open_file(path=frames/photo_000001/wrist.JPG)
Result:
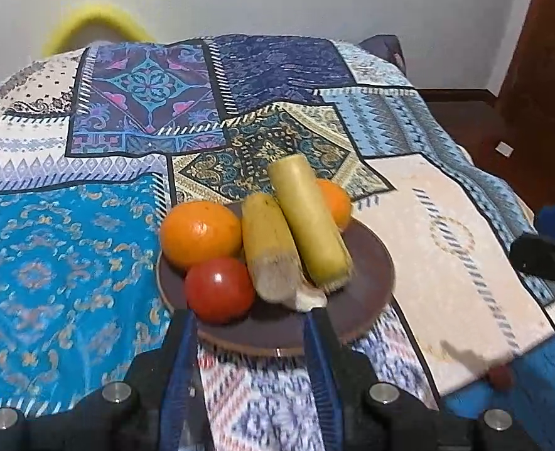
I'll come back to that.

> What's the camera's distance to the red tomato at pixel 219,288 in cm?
25.1 cm
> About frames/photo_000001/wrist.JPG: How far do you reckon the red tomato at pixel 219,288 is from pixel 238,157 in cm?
22.7 cm
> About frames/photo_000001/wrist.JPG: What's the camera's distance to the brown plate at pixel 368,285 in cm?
30.3 cm
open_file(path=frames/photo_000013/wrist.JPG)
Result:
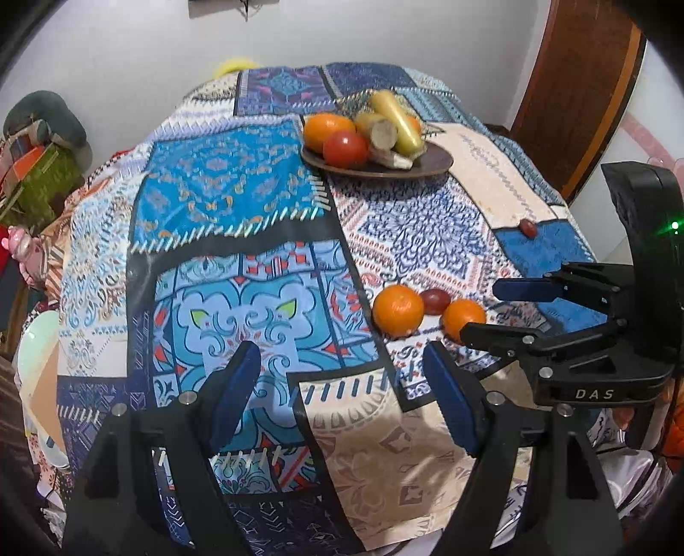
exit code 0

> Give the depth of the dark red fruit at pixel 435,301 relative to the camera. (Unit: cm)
19.5 cm
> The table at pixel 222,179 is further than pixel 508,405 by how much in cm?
20.2 cm
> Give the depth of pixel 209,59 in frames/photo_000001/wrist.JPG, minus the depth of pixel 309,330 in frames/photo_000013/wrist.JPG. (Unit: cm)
37.5 cm
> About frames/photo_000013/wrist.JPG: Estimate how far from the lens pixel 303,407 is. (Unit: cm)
14.3 cm
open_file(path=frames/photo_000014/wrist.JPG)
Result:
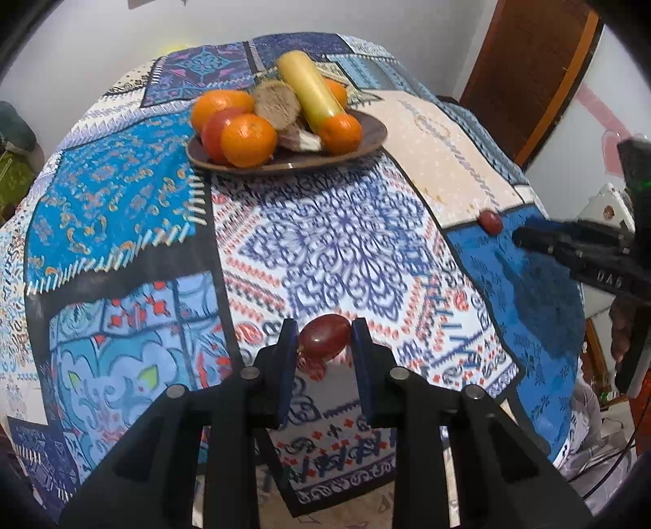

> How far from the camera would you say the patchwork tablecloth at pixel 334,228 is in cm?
17.2 cm
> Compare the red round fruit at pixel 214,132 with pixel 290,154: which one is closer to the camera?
the red round fruit at pixel 214,132
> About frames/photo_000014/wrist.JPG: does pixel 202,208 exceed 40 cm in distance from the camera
no
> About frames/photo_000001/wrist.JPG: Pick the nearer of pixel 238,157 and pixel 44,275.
pixel 44,275
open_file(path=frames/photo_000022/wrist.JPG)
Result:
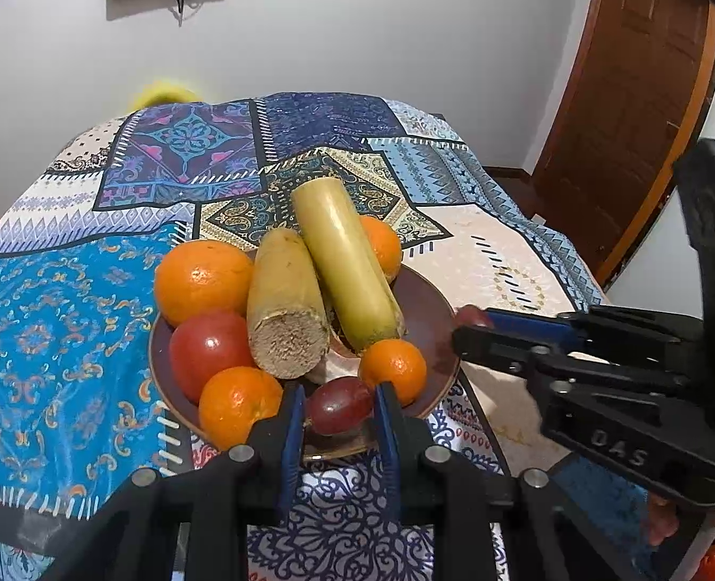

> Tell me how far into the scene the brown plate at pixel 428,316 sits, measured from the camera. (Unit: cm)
21.5 cm
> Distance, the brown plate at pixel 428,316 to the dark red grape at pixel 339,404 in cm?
11.9 cm
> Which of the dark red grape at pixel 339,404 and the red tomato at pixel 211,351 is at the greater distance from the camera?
the red tomato
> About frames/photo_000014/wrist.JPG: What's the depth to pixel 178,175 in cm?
17.8 cm
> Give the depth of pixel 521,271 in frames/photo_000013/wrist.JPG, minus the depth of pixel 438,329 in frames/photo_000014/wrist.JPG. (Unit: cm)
9.1 cm
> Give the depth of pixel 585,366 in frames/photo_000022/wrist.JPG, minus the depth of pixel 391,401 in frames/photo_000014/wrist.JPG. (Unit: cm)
2.1 cm
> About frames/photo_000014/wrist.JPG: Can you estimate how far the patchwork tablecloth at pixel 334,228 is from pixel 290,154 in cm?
7.9 cm
